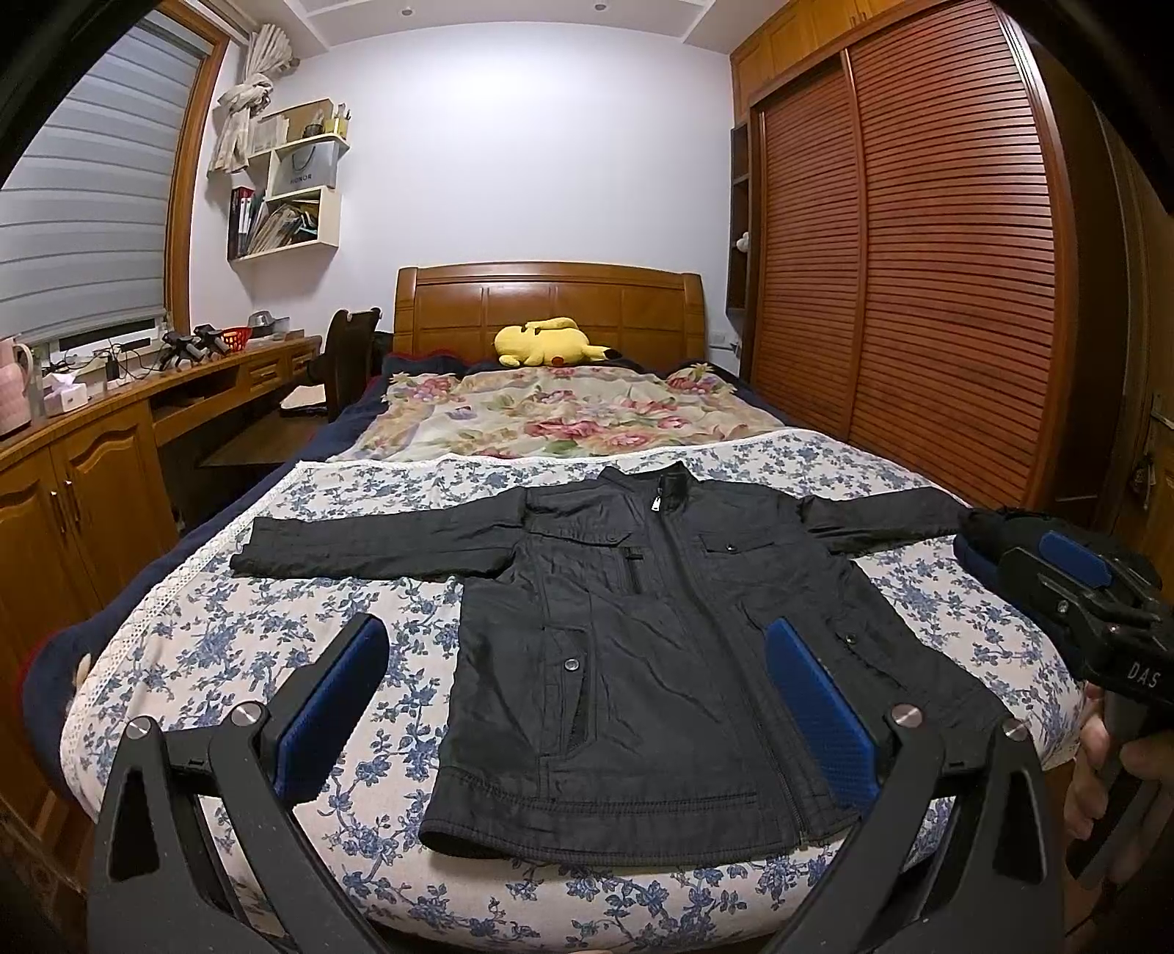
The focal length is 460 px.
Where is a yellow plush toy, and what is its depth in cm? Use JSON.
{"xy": [547, 342], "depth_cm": 172.4}
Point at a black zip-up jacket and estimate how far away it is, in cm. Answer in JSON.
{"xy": [661, 646], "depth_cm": 40.5}
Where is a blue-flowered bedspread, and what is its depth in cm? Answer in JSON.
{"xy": [221, 646], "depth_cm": 35.7}
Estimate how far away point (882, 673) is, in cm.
34.4
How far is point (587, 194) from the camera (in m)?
1.758
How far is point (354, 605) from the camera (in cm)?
46.3
